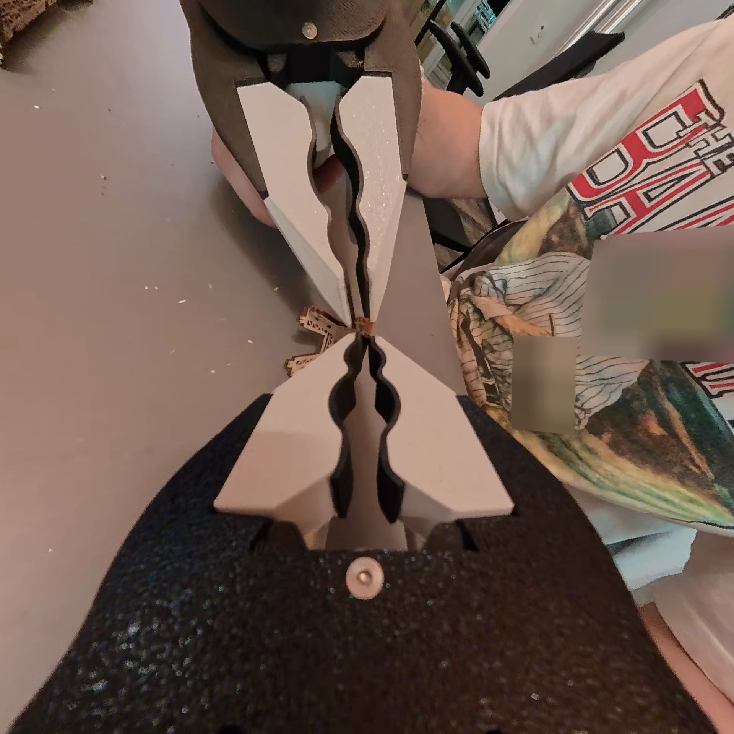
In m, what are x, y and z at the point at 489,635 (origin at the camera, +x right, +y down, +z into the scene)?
(0.017, 0.038, 0.044)

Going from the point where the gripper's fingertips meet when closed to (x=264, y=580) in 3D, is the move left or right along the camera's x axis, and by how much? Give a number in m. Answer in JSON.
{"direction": "left", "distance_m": 0.017}

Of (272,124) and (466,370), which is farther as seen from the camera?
(466,370)

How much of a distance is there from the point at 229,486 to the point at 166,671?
0.103 feet

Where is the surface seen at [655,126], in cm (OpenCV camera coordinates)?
(23.7, -19.8, 25.3)

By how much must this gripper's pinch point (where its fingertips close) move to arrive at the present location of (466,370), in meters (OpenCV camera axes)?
(0.100, 0.018, 0.155)

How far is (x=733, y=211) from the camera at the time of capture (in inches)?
8.62

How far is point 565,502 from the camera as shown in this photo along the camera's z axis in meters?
0.07

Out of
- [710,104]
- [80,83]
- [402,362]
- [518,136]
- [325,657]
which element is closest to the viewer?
[325,657]

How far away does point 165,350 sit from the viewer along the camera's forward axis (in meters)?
0.13

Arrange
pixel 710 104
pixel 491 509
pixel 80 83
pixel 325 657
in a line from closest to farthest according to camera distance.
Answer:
pixel 325 657 < pixel 491 509 < pixel 80 83 < pixel 710 104

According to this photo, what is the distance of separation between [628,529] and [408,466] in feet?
1.31

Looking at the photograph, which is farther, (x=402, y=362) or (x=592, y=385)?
(x=592, y=385)

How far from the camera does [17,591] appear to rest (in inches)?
3.22

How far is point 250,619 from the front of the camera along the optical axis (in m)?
0.04

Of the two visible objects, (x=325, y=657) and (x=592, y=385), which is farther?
(x=592, y=385)

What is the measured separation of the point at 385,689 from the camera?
0.130ft

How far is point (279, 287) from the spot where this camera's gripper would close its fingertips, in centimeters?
6.6

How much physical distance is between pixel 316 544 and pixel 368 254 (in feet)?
0.41

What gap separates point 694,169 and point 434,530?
34.5 centimetres

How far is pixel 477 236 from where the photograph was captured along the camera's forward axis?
8.497 feet

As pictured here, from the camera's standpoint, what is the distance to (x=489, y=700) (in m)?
0.04

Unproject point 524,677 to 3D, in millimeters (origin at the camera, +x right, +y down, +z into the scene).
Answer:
(21, 41, 40)

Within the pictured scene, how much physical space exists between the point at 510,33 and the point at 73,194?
14.308 ft

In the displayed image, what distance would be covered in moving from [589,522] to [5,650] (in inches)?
5.58

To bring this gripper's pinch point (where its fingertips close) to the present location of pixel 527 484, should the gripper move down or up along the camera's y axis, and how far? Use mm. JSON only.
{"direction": "down", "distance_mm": 41}

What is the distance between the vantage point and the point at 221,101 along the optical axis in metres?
0.12
